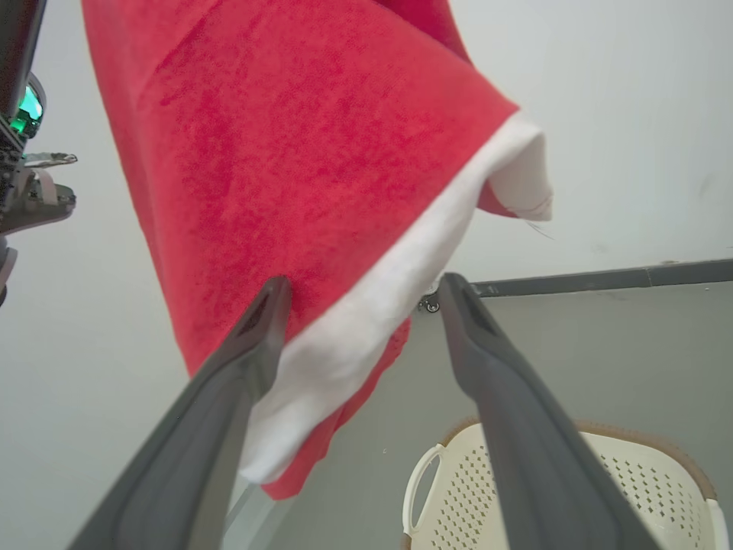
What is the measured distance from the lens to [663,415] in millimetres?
587

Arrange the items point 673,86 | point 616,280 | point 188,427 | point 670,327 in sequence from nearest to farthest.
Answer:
1. point 188,427
2. point 673,86
3. point 670,327
4. point 616,280

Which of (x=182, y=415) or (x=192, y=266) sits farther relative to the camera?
(x=192, y=266)

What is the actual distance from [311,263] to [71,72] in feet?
2.620

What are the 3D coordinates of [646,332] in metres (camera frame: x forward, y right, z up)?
(0.709, 0.509, -0.105)

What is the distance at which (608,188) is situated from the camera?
0.670 m

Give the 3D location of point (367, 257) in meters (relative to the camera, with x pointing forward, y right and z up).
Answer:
(0.120, 0.000, 0.005)

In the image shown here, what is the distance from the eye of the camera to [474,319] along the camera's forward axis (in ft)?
0.298

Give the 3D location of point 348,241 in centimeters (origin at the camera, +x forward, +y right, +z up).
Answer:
(12.0, -0.6, 1.1)

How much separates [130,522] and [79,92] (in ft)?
2.752

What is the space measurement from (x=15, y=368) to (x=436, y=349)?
0.842 meters

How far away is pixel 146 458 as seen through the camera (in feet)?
0.200

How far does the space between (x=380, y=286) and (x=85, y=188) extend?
0.791 metres

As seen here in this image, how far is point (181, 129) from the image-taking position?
0.119 m

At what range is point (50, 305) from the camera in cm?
63.9

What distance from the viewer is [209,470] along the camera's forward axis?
62 mm

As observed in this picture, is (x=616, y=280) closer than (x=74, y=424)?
No

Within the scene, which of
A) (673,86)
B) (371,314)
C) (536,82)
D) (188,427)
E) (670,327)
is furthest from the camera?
(670,327)

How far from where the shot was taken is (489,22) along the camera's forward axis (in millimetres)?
592

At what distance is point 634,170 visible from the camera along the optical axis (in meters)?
0.633

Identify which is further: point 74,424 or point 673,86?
point 74,424

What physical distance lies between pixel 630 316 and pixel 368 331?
2.669 ft

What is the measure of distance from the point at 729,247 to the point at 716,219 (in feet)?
0.197
